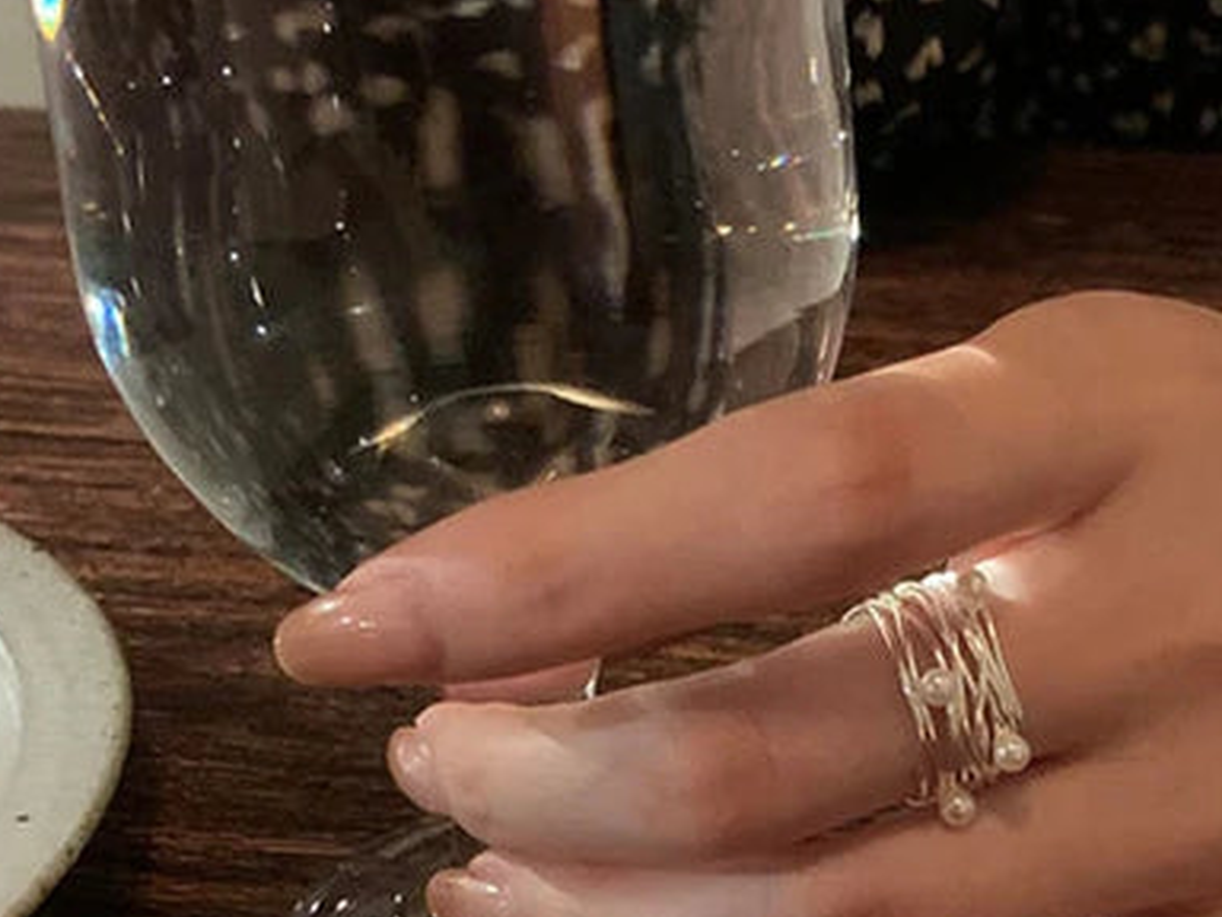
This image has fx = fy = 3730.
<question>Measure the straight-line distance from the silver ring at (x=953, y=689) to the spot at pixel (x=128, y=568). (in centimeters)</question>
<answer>13.9</answer>
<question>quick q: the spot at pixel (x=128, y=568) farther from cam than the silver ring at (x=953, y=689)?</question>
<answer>Yep.</answer>
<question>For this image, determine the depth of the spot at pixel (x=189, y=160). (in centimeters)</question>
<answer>30.7</answer>
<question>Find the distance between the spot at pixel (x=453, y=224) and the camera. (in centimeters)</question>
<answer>30.4</answer>
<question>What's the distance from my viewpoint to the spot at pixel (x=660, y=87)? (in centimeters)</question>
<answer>30.5</answer>
